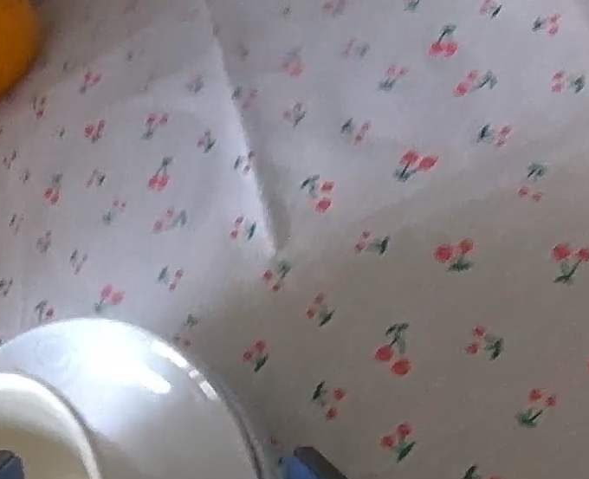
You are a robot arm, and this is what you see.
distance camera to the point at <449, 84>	28 cm.
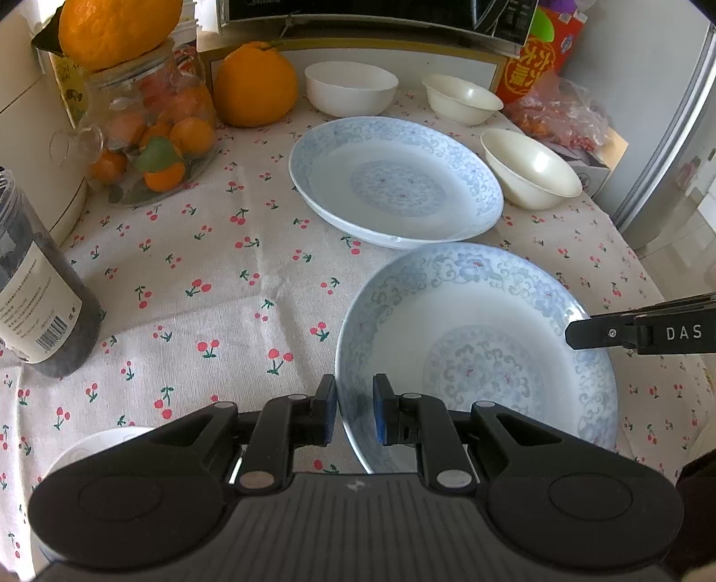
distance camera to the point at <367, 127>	31 cm.
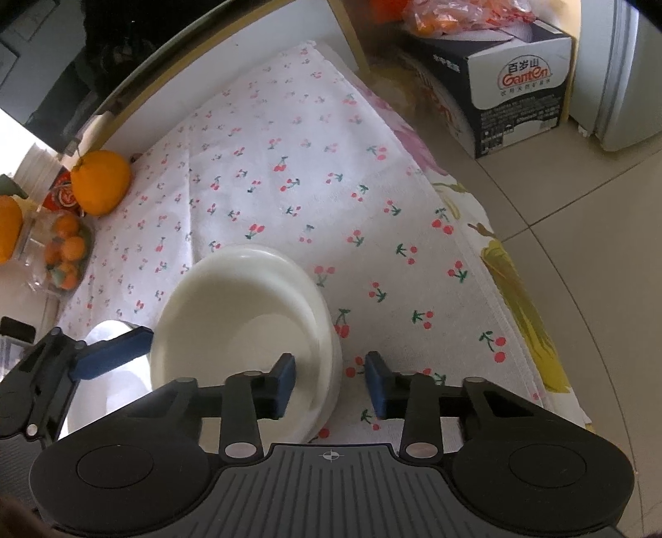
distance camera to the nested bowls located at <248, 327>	18 cm.
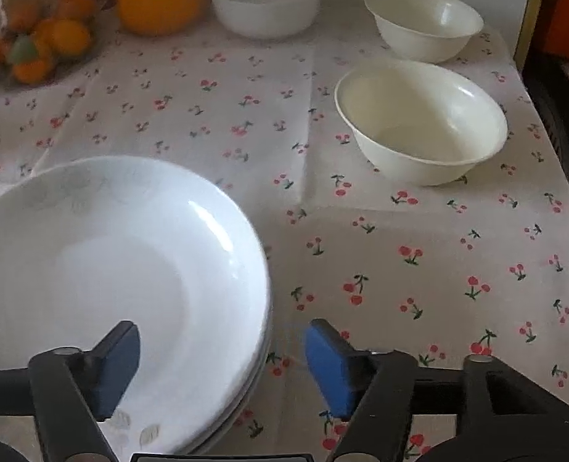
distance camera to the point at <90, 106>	36 cm.
